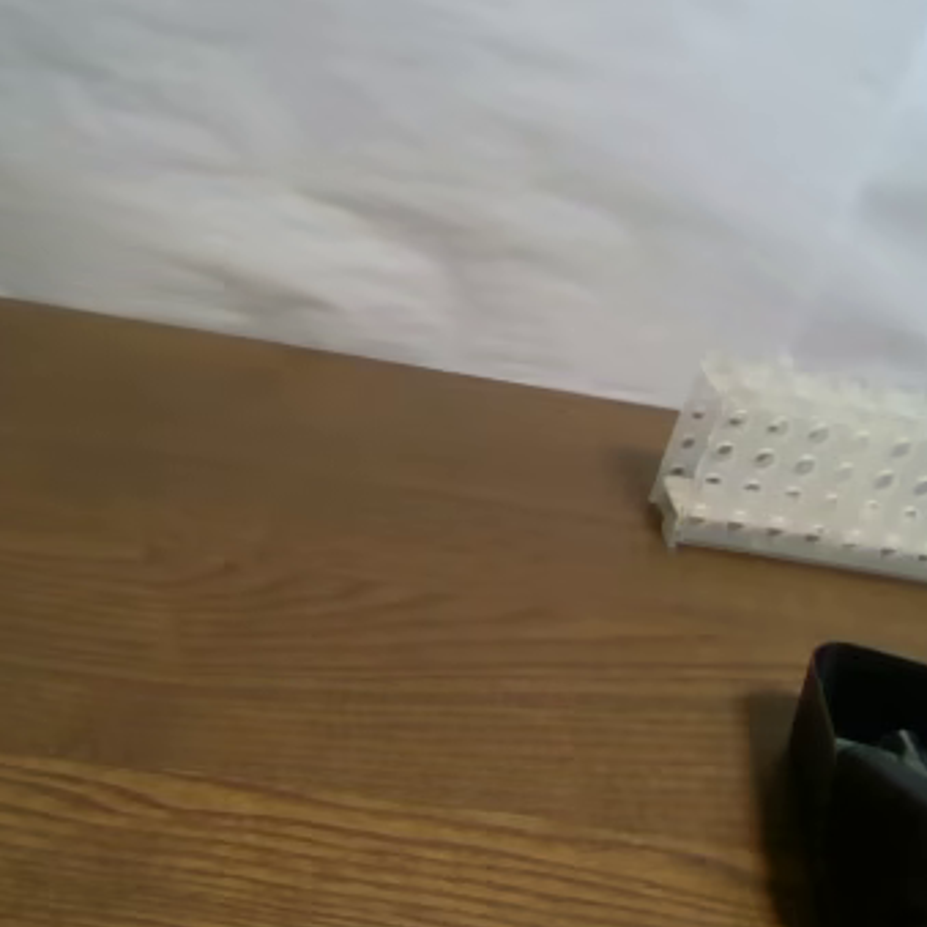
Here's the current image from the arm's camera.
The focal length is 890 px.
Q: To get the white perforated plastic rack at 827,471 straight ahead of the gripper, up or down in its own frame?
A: Down
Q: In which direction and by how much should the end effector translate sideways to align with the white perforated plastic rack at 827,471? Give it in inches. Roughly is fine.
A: Right by 8 in
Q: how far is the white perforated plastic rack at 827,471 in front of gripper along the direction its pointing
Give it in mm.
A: 358 mm
